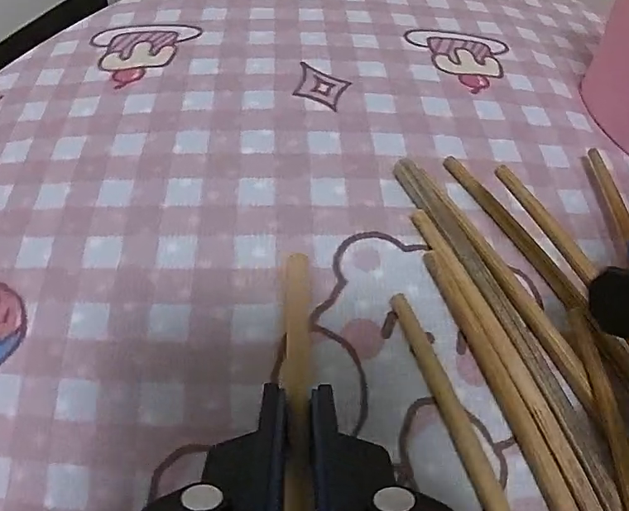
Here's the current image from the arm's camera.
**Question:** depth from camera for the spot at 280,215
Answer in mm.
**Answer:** 162 millimeters.

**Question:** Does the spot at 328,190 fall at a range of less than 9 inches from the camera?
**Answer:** Yes.

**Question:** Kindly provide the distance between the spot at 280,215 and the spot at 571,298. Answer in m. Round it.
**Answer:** 0.10 meters.

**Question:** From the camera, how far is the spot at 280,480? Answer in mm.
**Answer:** 83 millimeters.

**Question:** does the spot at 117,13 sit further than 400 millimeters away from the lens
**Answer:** No.

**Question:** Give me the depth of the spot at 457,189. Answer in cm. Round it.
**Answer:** 18 centimeters.

